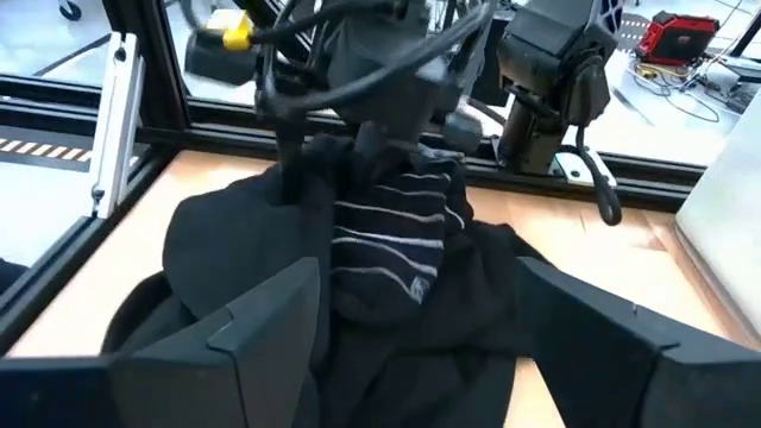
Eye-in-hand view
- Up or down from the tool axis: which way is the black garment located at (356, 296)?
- Shift down.
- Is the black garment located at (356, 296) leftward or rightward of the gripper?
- Should be left.
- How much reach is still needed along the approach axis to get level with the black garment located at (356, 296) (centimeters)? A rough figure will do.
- Roughly 9 centimeters.
